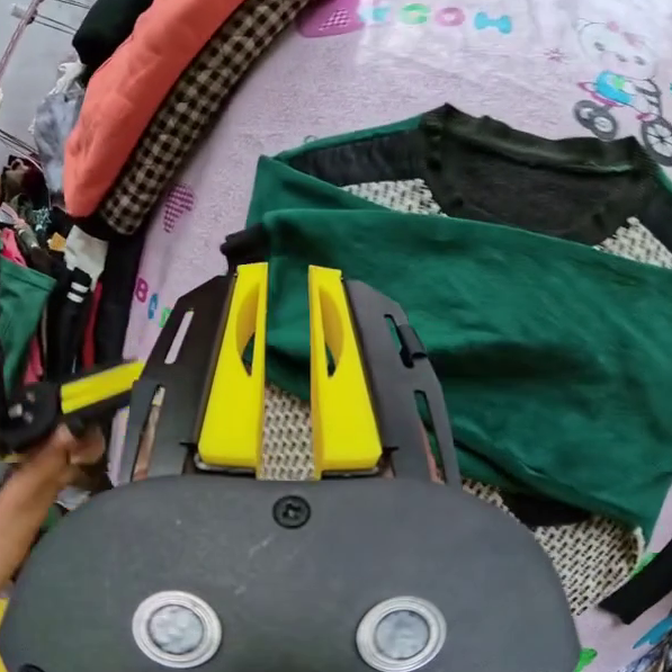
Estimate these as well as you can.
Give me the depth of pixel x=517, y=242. That's 23.5 centimetres.
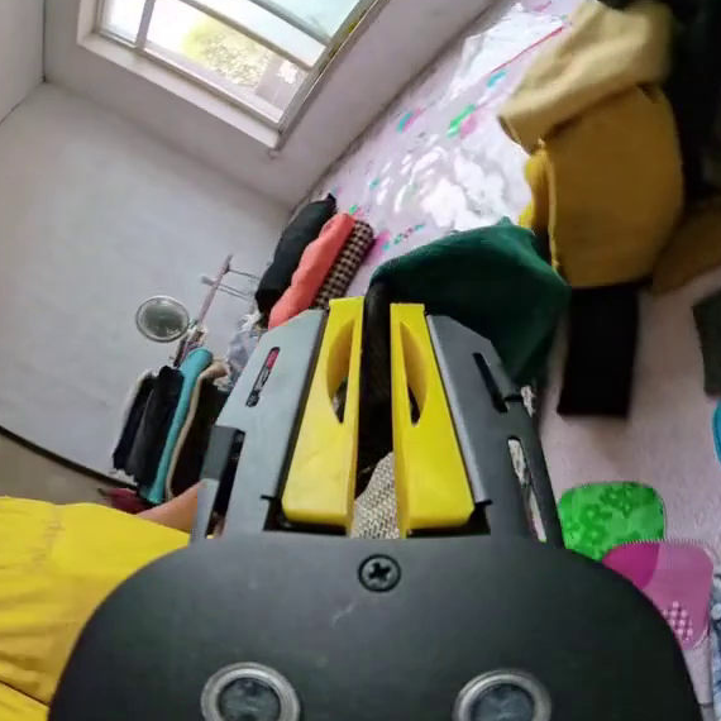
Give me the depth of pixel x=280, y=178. That's 259.7 centimetres.
